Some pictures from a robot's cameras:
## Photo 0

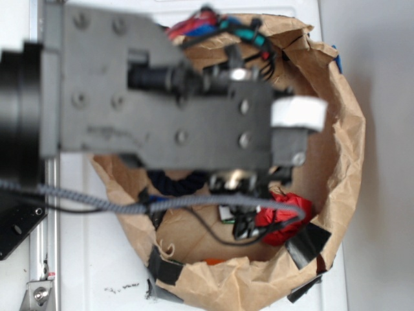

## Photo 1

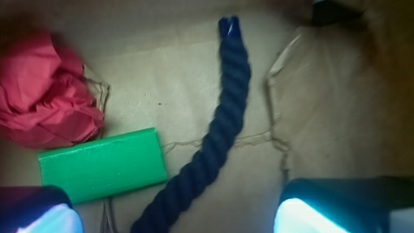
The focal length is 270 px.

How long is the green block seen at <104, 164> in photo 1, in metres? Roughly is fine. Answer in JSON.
{"result_m": 0.06}

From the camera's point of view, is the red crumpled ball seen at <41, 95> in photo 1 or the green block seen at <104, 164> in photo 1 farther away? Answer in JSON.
{"result": "green block"}

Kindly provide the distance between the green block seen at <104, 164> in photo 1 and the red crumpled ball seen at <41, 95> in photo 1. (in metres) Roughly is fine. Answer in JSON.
{"result_m": 0.05}

